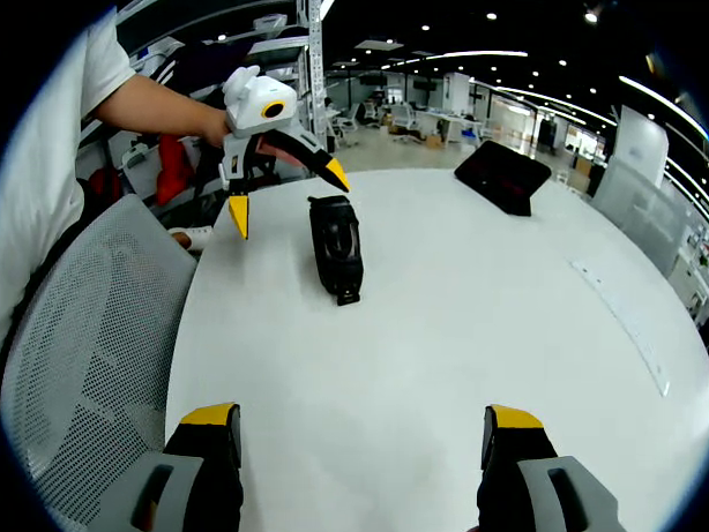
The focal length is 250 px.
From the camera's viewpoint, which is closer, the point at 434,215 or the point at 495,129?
the point at 434,215

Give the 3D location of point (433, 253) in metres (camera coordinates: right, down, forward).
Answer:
(0.103, -0.017, 0.307)

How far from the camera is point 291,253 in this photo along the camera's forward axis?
322 mm

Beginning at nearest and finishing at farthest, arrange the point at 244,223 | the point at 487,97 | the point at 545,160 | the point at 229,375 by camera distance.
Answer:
the point at 229,375, the point at 244,223, the point at 545,160, the point at 487,97

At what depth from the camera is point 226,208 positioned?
47.1 cm

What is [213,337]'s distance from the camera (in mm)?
216

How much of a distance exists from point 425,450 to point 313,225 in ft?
0.750

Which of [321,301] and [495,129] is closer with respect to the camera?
[321,301]

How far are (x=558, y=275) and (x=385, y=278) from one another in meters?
0.263

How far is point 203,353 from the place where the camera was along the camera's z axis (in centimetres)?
20.0

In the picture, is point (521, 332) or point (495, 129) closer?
point (521, 332)

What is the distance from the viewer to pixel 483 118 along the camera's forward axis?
432.2 centimetres

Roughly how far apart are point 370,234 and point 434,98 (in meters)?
6.175

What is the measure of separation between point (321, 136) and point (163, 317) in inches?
36.34

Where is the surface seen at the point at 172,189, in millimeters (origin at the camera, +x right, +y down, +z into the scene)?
(-847, -376, 873)

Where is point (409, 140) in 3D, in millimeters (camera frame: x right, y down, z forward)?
(1043, -2488, 4266)

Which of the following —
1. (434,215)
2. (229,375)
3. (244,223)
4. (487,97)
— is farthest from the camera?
(487,97)

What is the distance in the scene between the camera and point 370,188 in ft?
1.576

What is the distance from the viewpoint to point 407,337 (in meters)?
0.211

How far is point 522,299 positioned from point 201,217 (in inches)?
54.39

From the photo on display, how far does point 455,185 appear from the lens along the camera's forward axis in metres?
0.505

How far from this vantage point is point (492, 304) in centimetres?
23.5

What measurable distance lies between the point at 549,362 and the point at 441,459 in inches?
5.76
